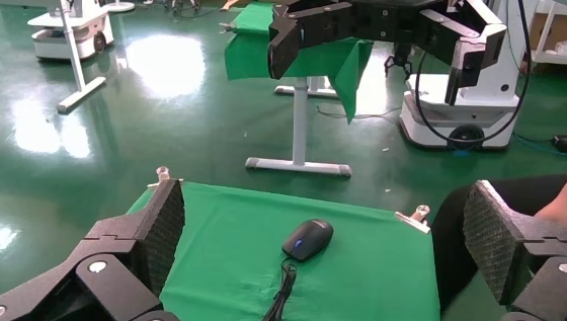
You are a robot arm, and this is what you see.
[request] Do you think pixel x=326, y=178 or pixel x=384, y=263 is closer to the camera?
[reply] pixel x=384, y=263
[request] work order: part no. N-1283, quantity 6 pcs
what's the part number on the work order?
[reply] it's N-1283
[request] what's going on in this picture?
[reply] a wired computer mouse sits on a green cloth between two dark gripper jaws, with robot equipment and a shiny green floor behind it.
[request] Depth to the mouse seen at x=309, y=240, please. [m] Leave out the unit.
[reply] 0.731
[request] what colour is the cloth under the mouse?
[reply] the cloth is green.
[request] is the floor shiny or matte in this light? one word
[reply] shiny
